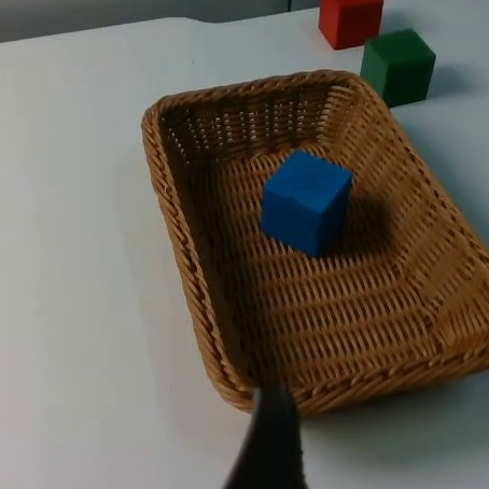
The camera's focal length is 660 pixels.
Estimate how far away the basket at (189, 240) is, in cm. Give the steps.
Actual span ~ 19.7 cm
Edges: (180, 274), (448, 199)
Span in pixels = sqrt((448 - 180)**2 + (274 - 199)**2) = 278 px
Depth = focal length * actual span / span in pixels = 660 * 19.7 / 278 = 46.8 cm
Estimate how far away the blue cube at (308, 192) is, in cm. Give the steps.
Actual span ~ 7.1 cm
Edges: (285, 244), (323, 159)
Span in pixels = sqrt((323 - 285)**2 + (244 - 159)**2) = 93 px
Depth = focal length * actual span / span in pixels = 660 * 7.1 / 93 = 50.4 cm
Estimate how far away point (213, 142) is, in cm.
57.7
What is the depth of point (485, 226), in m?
0.538
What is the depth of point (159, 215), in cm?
55.5
